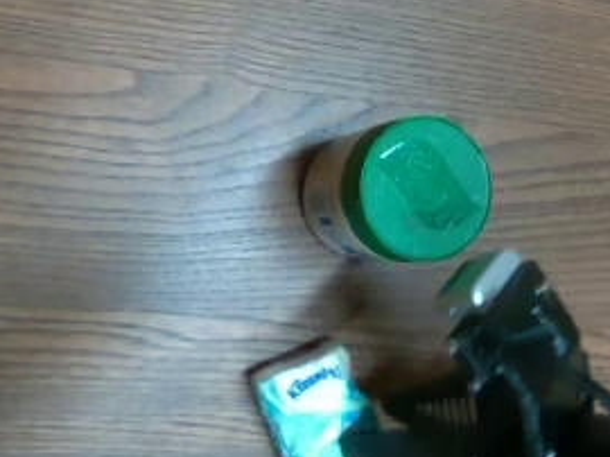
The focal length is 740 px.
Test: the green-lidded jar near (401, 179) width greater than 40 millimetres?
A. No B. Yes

B

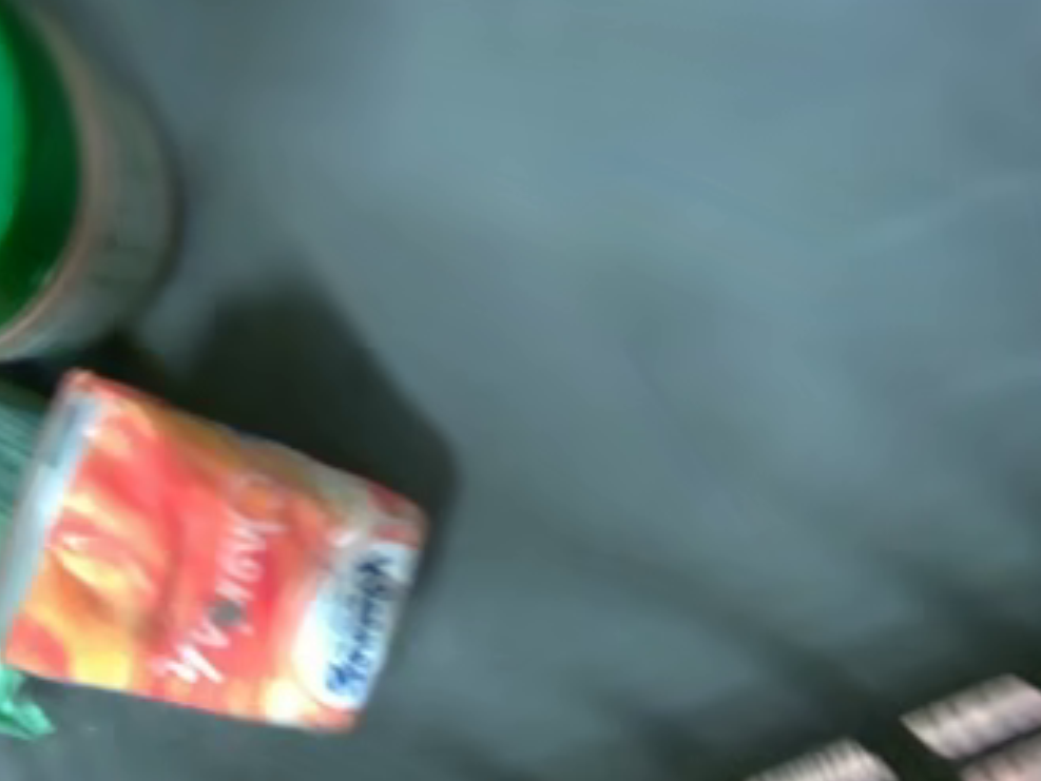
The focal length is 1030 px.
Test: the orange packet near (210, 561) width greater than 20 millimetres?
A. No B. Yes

B

